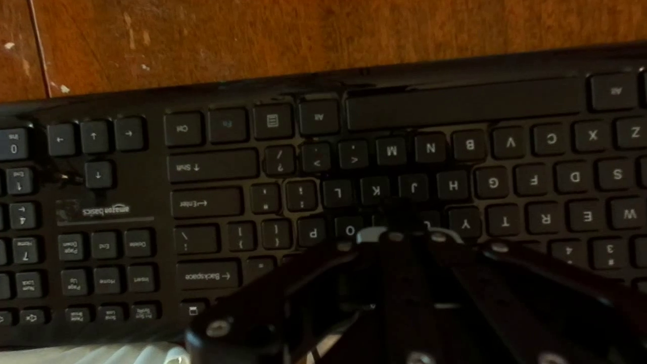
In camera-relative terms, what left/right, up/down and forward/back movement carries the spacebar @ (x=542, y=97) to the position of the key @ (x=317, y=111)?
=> Left 4.2 in, down 0.2 in, forward 0.4 in.
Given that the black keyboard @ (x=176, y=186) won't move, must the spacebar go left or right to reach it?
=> Left.
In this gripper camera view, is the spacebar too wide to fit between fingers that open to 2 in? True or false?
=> False.
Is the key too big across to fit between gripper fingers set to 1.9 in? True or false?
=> False.
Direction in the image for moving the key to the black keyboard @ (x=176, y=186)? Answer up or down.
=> Down.
